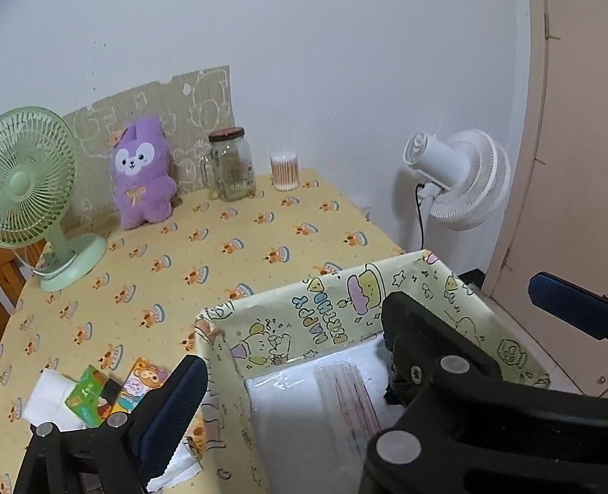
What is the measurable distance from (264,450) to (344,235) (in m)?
0.324

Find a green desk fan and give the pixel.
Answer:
(22, 190)

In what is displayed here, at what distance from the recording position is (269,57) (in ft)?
1.837

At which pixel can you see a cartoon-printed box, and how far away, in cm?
[298, 296], 21.0 cm

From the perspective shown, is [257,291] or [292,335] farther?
[257,291]

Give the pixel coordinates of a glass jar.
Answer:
[231, 166]

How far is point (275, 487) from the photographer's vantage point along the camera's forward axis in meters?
0.161

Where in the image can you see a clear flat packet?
(349,405)

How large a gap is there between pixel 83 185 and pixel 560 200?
1.460m

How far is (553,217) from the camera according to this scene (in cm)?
81.1

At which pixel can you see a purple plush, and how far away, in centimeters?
(142, 181), 50.5 centimeters

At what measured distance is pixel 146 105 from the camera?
51.9 cm

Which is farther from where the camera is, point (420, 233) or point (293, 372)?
point (420, 233)

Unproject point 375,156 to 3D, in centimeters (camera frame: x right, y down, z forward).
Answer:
(19.6, -25.6, 78.0)

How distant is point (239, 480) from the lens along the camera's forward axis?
107 millimetres

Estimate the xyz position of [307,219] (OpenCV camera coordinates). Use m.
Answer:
(0.005, -0.046, 0.494)

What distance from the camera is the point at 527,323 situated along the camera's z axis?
1.026 meters

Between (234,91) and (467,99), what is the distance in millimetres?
712

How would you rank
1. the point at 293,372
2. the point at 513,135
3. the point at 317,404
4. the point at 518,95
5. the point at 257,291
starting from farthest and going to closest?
1. the point at 513,135
2. the point at 518,95
3. the point at 257,291
4. the point at 293,372
5. the point at 317,404

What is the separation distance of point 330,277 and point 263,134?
0.535 meters

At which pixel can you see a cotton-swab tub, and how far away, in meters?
[285,171], 0.588 meters

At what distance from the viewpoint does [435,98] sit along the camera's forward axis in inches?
28.90

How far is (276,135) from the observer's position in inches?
26.15
